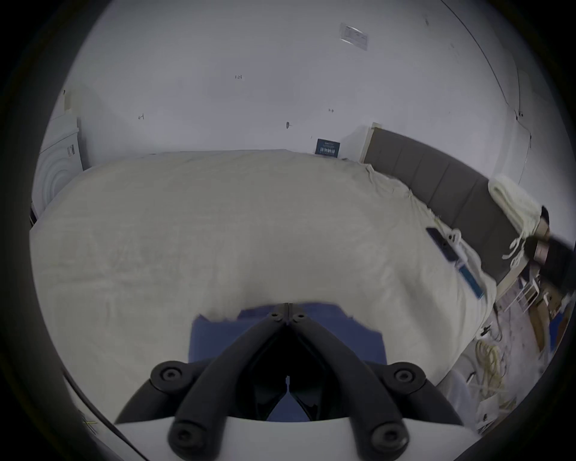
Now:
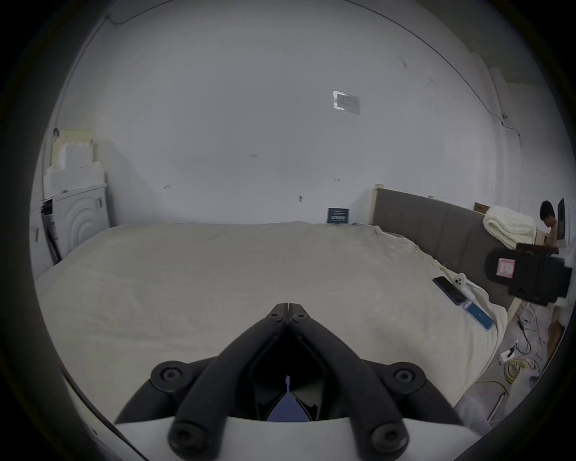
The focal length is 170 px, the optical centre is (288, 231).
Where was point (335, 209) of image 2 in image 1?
[325, 141]
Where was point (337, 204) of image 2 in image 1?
[328, 136]
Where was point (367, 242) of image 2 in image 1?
[358, 178]
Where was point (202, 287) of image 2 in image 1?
[163, 210]
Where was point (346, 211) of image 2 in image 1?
[337, 145]
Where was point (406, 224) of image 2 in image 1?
[402, 168]
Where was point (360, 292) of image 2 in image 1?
[346, 224]
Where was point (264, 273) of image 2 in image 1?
[235, 194]
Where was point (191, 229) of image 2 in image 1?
[164, 157]
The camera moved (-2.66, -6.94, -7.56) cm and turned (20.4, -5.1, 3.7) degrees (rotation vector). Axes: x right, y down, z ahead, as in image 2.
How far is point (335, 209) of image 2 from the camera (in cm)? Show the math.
In image 1: (325, 141)
Lens distortion: too large to triangulate
Estimated depth ~ 125.9 cm
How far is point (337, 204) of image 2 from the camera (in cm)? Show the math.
In image 1: (328, 136)
Lens distortion: too large to triangulate
Estimated depth ~ 125.0 cm
